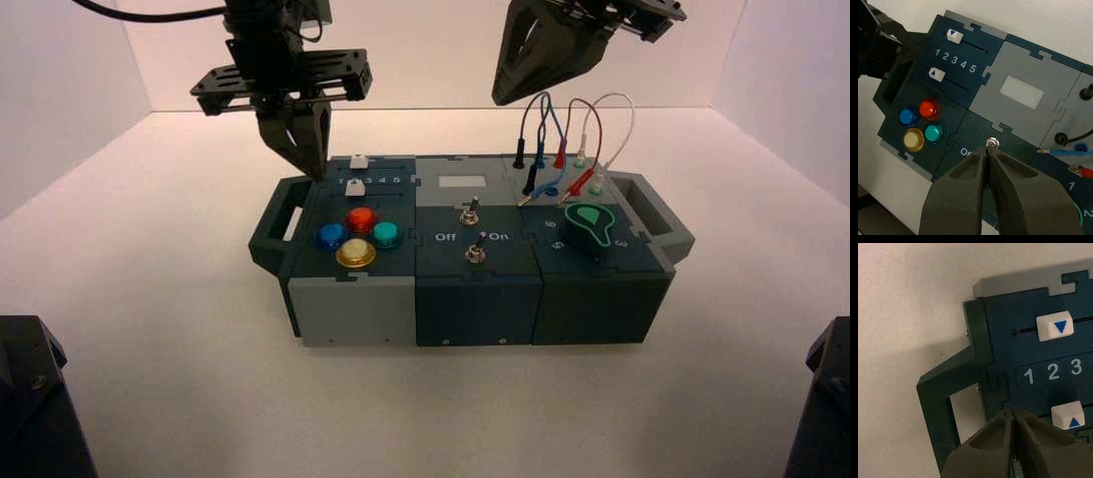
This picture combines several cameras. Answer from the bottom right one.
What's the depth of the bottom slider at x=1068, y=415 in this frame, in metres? Approx. 0.156 metres.
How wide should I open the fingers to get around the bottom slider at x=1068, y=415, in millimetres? Approx. 20 millimetres.
